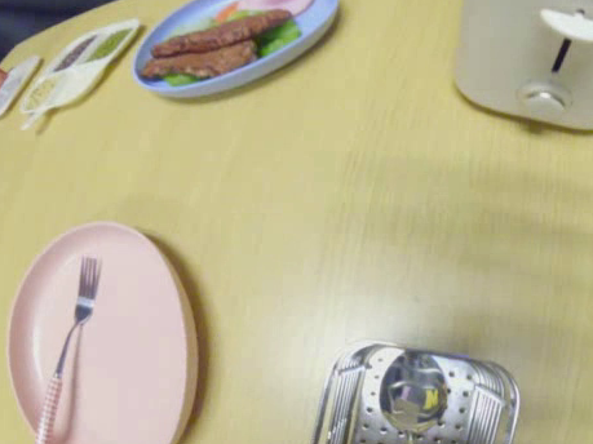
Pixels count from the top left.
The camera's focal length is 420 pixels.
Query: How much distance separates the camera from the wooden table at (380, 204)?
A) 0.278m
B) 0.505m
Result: A
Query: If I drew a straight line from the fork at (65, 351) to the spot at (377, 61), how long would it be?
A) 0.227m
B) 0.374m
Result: B
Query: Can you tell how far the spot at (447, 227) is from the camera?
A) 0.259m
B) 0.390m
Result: A
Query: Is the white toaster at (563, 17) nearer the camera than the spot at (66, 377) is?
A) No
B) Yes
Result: B
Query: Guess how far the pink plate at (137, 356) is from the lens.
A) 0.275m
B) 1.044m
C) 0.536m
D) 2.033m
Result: A
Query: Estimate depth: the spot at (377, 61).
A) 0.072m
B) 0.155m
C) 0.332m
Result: C
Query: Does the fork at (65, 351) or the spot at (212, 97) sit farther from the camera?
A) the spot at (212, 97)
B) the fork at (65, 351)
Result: A
